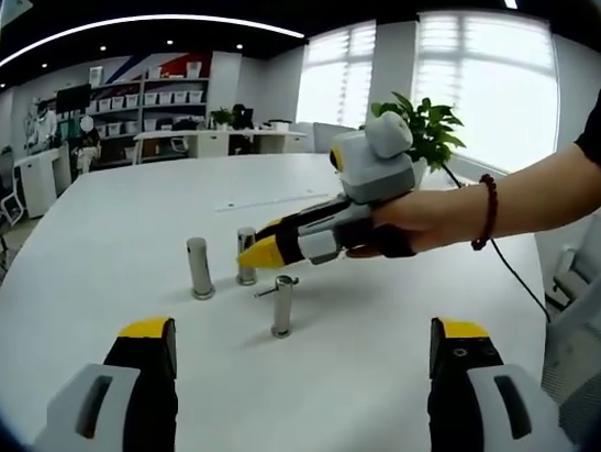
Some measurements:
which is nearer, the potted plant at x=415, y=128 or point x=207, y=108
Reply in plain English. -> Of the two, the potted plant at x=415, y=128 and point x=207, y=108, the one nearest the camera is the potted plant at x=415, y=128.
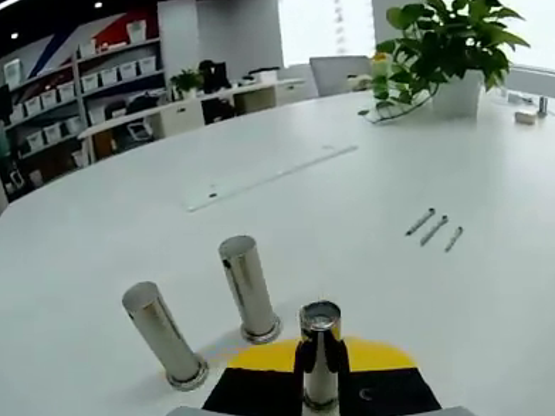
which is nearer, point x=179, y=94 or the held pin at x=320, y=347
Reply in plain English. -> Of the two, point x=179, y=94 and the held pin at x=320, y=347, the one nearest the camera is the held pin at x=320, y=347.
